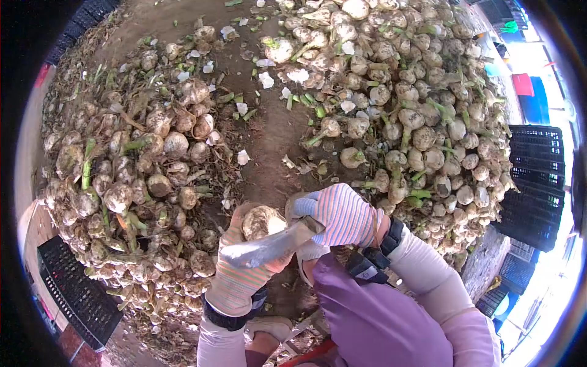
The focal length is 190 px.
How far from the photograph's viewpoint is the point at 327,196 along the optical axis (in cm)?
23.5

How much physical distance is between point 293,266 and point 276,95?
42.6 centimetres

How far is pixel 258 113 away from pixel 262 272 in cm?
34.0

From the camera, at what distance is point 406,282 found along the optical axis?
24.5 cm

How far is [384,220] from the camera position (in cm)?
24.8

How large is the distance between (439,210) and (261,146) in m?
0.474

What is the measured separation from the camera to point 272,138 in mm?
413

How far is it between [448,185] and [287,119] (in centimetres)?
43.4

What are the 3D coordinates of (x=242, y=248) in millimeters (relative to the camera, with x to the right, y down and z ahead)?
(-56, 56, 173)

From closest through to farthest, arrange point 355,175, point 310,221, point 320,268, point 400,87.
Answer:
point 310,221
point 320,268
point 400,87
point 355,175

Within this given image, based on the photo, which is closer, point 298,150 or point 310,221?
point 310,221

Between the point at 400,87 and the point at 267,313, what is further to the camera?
the point at 267,313

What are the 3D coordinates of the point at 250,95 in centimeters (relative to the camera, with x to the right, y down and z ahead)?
(-11.5, -22.5, 38.8)

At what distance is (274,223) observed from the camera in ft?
0.704

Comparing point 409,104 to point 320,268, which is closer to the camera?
point 320,268

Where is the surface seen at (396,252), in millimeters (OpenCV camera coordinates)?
(136, 86, 230)

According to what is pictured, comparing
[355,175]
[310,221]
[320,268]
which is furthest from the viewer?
[355,175]

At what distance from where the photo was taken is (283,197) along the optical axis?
43.8 centimetres

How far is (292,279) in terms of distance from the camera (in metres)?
0.468

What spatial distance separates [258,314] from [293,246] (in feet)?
1.417

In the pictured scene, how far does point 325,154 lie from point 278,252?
30.0cm

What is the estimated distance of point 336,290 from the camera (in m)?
0.244

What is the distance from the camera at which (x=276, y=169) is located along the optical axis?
425 millimetres
